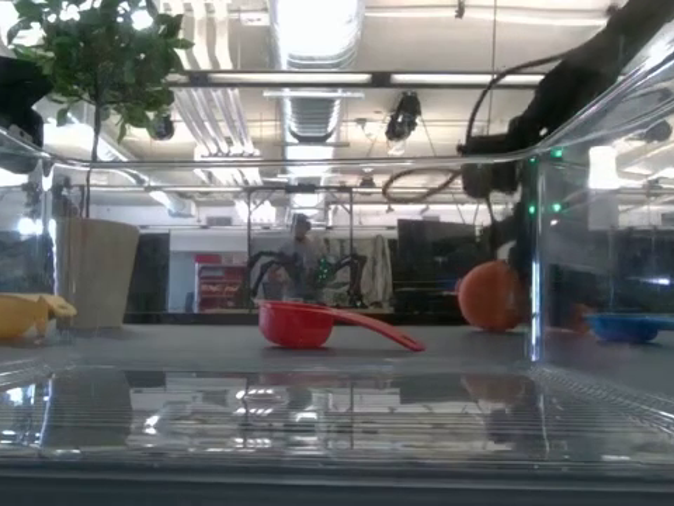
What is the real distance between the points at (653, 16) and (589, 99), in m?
0.095
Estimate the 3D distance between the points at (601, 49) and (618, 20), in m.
0.033
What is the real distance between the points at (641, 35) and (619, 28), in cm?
2.1
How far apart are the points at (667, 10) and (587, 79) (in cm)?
9.3
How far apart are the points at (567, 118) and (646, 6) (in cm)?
12.2
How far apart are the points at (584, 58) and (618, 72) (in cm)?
4.3
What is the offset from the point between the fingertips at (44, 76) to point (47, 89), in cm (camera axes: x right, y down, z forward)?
0.0, 0.8, 0.4
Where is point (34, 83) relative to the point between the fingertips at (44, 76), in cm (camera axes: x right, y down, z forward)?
-1.1, 0.3, 0.5
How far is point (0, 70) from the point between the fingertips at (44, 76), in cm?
2.8
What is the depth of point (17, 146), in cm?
43.9
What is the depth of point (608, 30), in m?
0.474
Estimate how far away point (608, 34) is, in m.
0.474
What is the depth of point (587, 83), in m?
0.470
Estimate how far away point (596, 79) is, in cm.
46.6
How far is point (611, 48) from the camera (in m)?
0.471
